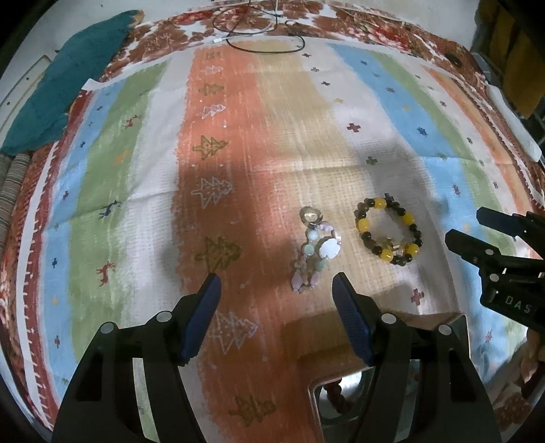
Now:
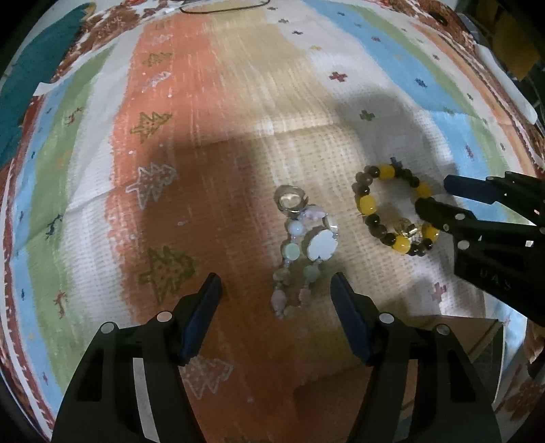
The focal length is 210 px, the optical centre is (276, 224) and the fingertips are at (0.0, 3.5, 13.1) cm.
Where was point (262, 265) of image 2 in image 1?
[287, 256]
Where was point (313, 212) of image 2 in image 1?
[325, 226]
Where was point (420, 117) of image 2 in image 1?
[414, 161]
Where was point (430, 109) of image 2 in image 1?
[424, 155]
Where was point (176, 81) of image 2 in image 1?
[230, 115]
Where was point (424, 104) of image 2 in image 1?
[420, 151]
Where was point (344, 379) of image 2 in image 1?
[338, 353]
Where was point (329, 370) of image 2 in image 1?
[327, 344]
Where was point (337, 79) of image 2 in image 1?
[352, 129]
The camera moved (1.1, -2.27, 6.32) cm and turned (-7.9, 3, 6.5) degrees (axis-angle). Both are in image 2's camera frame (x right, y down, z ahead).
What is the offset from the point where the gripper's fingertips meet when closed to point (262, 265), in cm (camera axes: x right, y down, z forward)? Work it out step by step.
In image 1: (287, 256)
Lens distortion: small
With the camera's turn undone = (287, 256) rotated by (7.9, -3, -6.5) degrees = (278, 226)
Disparity in y = 226 - 265 = -39 px
Pixels from centre = 226 - 224 = 2 px
Depth = (focal length * move down - pixels from centre * move ahead) / disparity = (210 * (-2.27) - 2 * 6.32) / (-39) = (-476.7 - 12.64) / (-39) = -489.34 / (-39) = 12.5 cm
Right of the camera = (x - centre x) * depth / focal length = (262 - 276) * 12.5 / 210 = -0.8 cm
Down from the camera = (y - centre y) * depth / focal length = (265 - 224) * 12.5 / 210 = 2.4 cm
From the fingertips = (right, down, depth) - fingertips = (-0.8, 2.4, 12.5) - (0.0, 3.5, 13.1) = (-0.8, -1.1, -0.6) cm
Would the fingertips close on that exact spot? maybe
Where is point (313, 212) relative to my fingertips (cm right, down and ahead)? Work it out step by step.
In image 1: (325, 226)
Lens distortion: small
With the camera's turn undone = (325, 226) rotated by (7.9, -3, -6.5) degrees = (312, 192)
Disparity in y = 192 - 212 = -20 px
Pixels from centre = 192 - 224 = -32 px
Depth = (focal length * move down - pixels from centre * move ahead) / disparity = (210 * (-2.27) - (-32) * 6.32) / (-20) = (-476.7 - (-202.24)) / (-20) = -274.46 / (-20) = 13.7 cm
Right of the camera = (x - centre x) * depth / focal length = (313 - 276) * 13.7 / 210 = 2.4 cm
Down from the camera = (y - centre y) * depth / focal length = (212 - 224) * 13.7 / 210 = -0.8 cm
From the fingertips = (right, down, depth) - fingertips = (2.4, -0.8, 13.7) - (0.0, 3.5, 13.1) = (2.4, -4.3, 0.6) cm
Would the fingertips close on that exact spot? no
